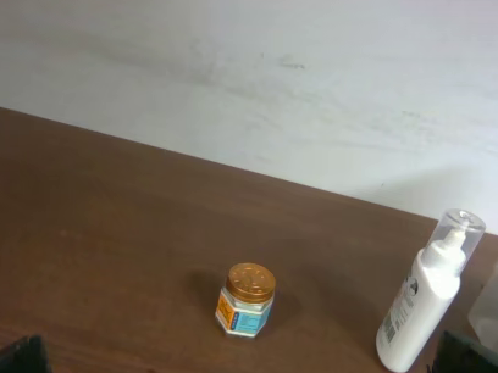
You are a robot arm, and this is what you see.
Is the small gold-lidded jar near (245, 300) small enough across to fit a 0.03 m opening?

Nope

